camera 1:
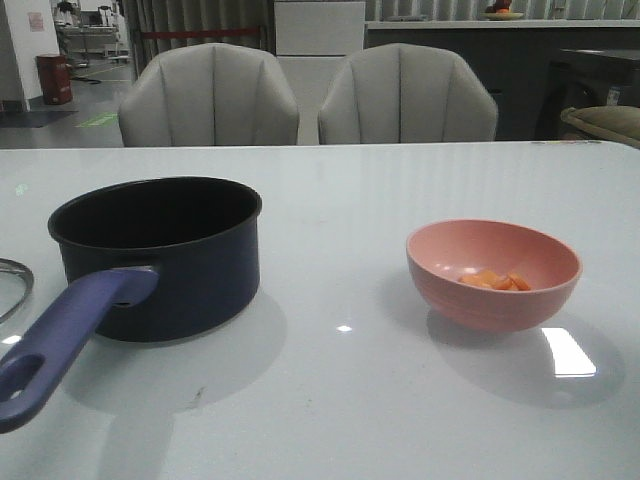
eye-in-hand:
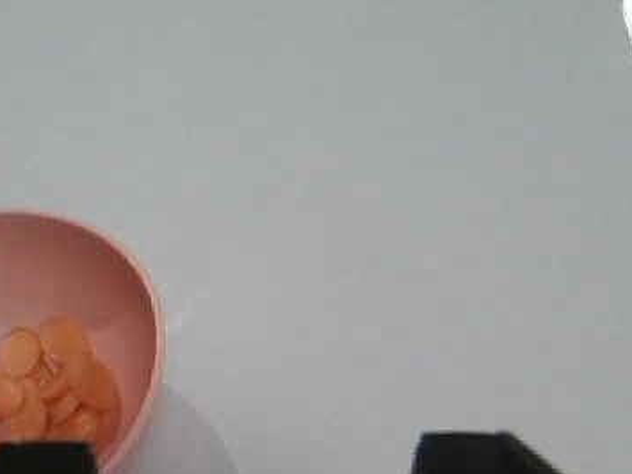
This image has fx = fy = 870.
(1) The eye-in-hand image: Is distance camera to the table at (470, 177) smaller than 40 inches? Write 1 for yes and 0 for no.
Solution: 1
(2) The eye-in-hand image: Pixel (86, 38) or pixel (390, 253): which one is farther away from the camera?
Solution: pixel (86, 38)
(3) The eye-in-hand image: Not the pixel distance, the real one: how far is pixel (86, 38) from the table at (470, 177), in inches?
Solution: 8.9 inches
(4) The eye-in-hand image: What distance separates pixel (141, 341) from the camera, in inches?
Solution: 12.7 inches
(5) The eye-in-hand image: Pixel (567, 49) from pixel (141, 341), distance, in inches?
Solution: 10.9 inches
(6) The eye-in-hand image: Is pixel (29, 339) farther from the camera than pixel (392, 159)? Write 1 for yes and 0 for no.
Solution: 0
